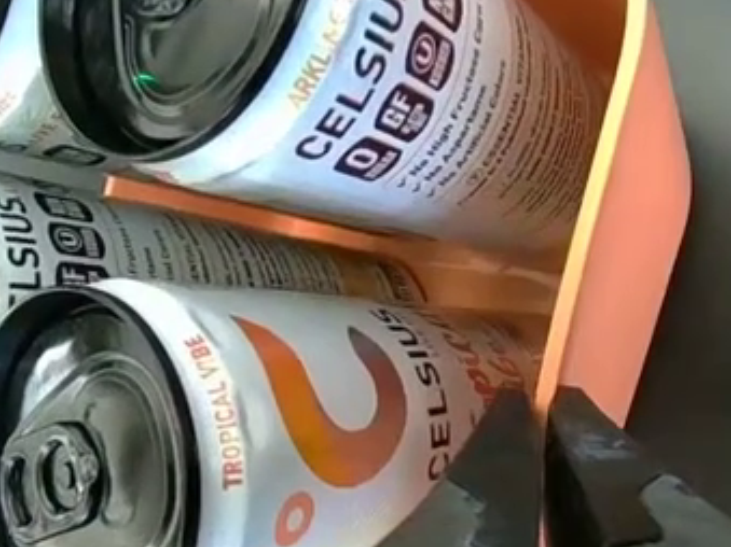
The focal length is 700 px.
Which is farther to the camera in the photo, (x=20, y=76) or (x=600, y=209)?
(x=20, y=76)

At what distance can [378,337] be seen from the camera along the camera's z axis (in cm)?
13.4

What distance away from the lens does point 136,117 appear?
0.112 metres

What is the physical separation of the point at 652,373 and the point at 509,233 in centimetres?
7.7

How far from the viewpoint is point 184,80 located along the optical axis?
0.353ft

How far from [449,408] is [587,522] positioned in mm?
68

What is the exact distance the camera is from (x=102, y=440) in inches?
4.06

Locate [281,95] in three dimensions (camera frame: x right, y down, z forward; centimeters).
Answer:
(-1.1, -2.5, 10.2)

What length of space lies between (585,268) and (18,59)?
0.103 metres

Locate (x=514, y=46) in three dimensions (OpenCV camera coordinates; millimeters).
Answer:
(28, -43, 131)

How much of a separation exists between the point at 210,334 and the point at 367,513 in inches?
1.56

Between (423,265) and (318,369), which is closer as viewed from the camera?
(318,369)

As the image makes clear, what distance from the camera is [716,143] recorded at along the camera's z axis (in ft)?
0.644

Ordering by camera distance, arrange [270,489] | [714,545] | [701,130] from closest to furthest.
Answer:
[714,545] → [270,489] → [701,130]

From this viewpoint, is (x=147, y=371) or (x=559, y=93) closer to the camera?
(x=147, y=371)

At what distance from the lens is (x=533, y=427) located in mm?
89

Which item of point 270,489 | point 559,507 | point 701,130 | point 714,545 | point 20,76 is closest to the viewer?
point 714,545

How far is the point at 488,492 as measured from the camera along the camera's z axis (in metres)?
0.069

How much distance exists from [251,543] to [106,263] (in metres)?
0.067

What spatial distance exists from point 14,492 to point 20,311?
0.027m

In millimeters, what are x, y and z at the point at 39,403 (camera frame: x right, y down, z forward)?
(-49, 20, 112)

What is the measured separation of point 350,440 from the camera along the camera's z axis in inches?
4.51

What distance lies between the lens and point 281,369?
11.1 centimetres
